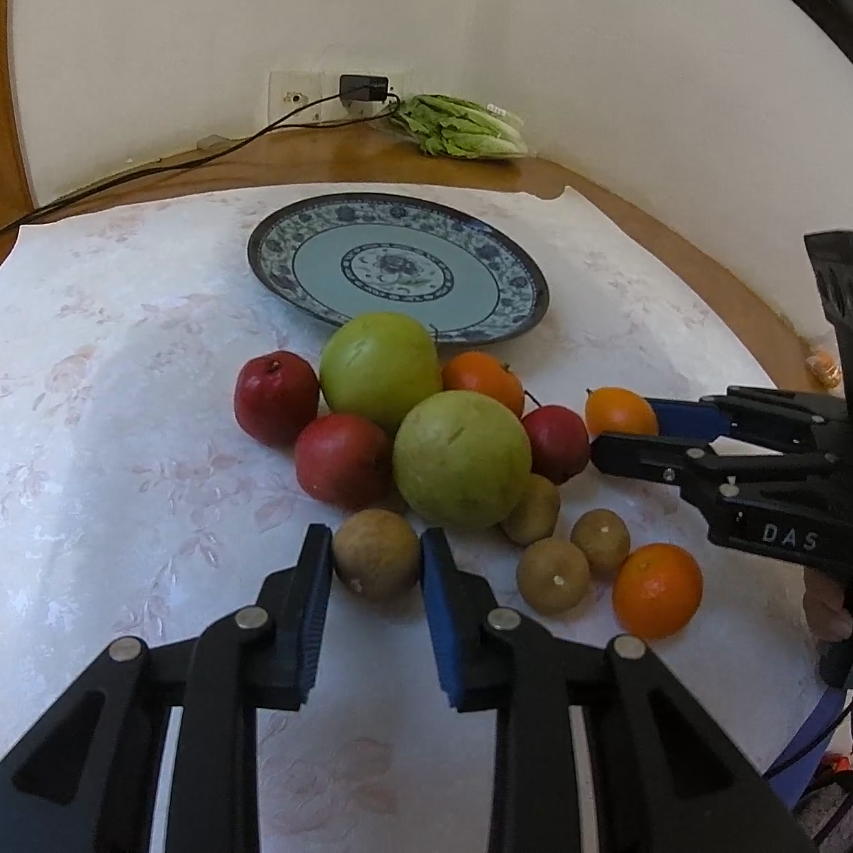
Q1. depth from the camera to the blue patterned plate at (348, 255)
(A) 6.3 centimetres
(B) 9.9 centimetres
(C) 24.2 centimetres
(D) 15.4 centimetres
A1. C

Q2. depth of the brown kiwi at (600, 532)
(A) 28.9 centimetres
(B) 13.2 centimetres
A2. B

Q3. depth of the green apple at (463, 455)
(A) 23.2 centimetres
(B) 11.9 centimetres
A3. B

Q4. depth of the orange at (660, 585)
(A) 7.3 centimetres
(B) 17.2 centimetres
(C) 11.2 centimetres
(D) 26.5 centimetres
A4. C

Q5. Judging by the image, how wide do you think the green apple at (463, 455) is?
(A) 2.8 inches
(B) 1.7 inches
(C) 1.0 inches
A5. B

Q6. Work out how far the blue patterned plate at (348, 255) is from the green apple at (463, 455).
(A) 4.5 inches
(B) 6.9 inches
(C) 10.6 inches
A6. B

